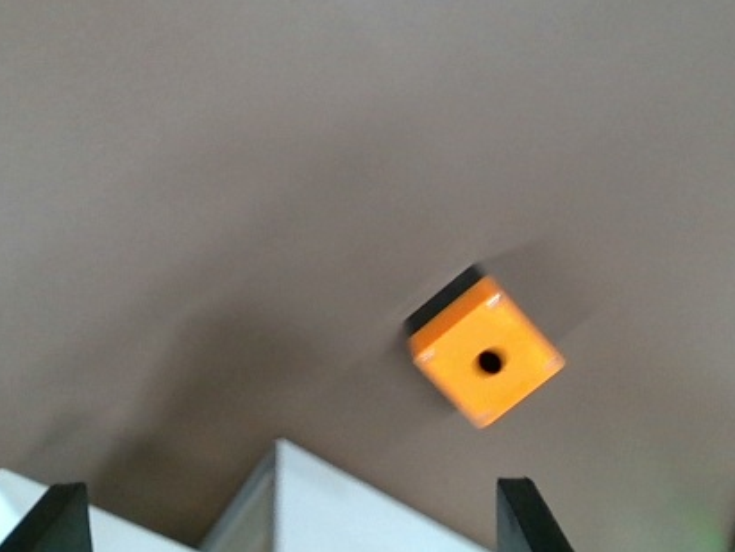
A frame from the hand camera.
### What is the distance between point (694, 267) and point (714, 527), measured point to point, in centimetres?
They're about 25.4 centimetres apart.

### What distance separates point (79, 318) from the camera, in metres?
Approximately 0.511 metres.

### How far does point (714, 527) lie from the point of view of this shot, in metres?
Roughly 0.635 metres from the viewpoint.

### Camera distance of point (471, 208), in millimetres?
About 510 millimetres from the camera.

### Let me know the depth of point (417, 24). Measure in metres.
0.461 metres from the camera.

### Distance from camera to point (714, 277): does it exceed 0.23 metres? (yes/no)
yes

